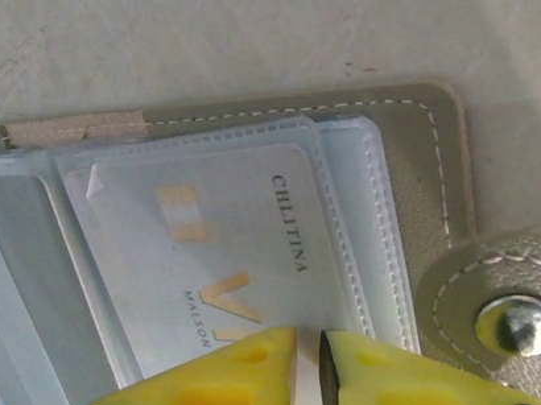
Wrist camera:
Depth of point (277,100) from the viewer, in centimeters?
8.7 cm
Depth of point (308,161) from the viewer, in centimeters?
8.2 cm
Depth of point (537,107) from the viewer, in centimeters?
6.9 cm
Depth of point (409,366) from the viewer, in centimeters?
7.5 cm
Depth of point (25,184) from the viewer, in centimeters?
11.6 cm
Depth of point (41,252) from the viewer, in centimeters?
12.3 cm
